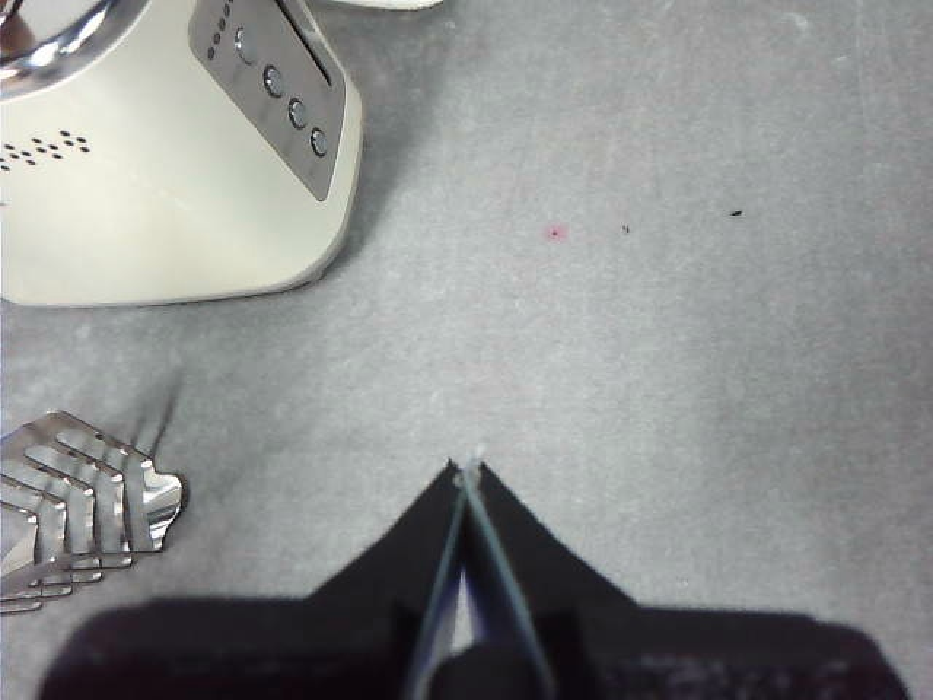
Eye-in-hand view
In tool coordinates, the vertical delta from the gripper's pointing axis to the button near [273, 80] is 0.077 metres up.
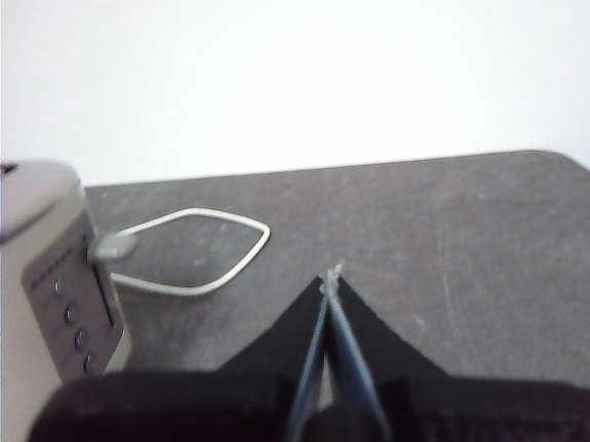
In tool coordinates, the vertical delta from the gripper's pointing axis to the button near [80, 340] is 0.124 metres down.
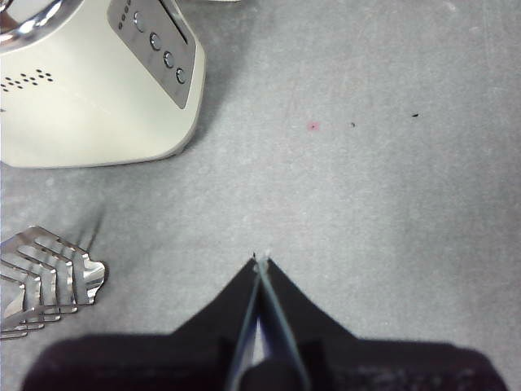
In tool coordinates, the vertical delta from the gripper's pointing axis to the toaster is 0.057 metres up.
